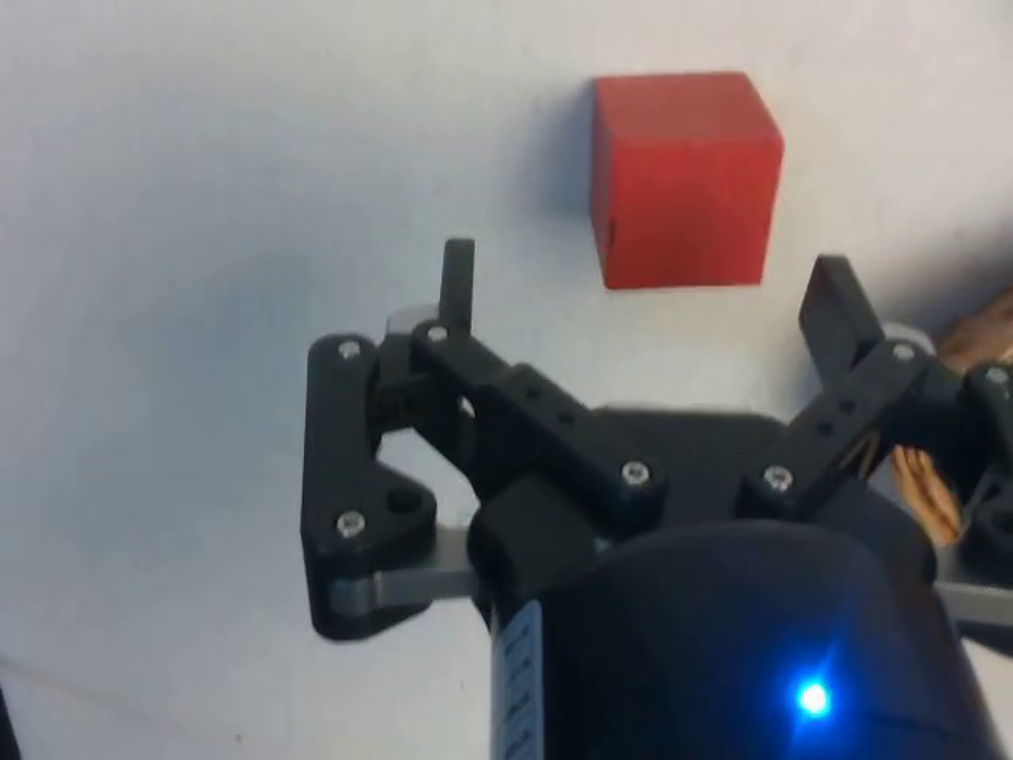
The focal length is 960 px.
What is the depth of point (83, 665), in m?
0.492
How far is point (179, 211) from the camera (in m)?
0.336
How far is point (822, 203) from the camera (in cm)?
34.1
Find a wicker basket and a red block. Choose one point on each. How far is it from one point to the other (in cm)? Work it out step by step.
Wicker basket: at (978, 339), depth: about 34.4 cm
Red block: at (687, 143), depth: about 27.3 cm
Offset in the image plane: about 12.7 cm
Depth offset = 34.4 - 27.3 = 7.1 cm
Straight-line distance = sqrt(offset in the image plane^2 + depth offset^2) = sqrt(12.7^2 + 7.1^2) = 14.5 cm
